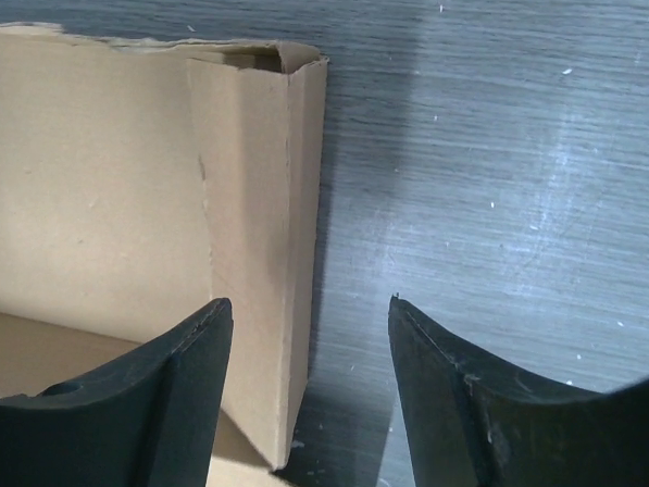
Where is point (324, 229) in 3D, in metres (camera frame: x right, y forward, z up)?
(0.000, 0.214, 0.007)

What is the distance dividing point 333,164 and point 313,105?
0.040 meters

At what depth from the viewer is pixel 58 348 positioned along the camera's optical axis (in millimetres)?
260

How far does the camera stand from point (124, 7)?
7.42 inches

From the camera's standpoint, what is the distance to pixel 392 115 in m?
0.185

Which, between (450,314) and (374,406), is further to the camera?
(374,406)

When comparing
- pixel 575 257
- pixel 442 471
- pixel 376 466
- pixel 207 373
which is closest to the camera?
pixel 442 471

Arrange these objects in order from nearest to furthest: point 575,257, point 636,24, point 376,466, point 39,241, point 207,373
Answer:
point 207,373 < point 636,24 < point 575,257 < point 39,241 < point 376,466

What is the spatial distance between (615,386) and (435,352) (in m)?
0.182

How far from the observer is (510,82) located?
0.171m

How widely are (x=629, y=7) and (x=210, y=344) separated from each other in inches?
7.16

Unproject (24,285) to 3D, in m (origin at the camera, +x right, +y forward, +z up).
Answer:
(-0.198, 0.273, -0.028)

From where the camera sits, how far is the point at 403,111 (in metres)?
0.183

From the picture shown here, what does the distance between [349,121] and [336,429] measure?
0.632ft

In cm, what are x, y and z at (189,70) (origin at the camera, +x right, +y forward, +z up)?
(-6.0, 19.0, 7.7)

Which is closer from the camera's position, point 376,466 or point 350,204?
point 350,204

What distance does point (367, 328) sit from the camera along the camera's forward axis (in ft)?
0.768

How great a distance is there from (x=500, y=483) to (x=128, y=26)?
0.218 m

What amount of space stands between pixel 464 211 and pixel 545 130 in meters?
0.045

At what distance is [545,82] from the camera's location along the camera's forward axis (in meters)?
0.168

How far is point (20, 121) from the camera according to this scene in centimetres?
22.2

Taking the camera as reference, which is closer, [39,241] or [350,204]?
[350,204]

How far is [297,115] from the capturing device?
0.145 metres
